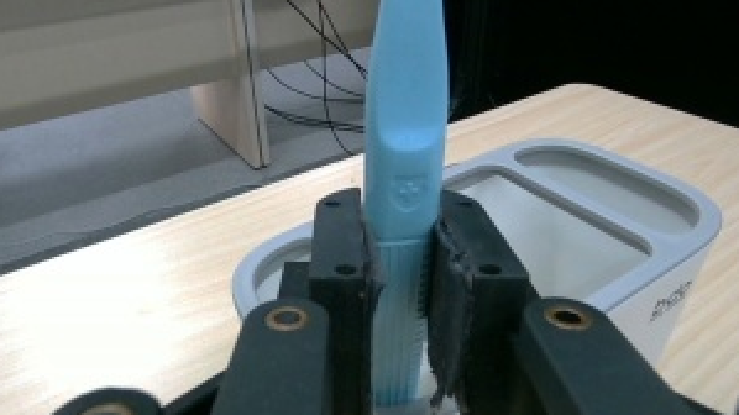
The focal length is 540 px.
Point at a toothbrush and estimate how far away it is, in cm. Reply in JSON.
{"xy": [406, 87], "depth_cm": 8.2}
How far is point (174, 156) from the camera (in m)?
1.894
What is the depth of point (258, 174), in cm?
176.6
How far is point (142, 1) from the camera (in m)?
1.323
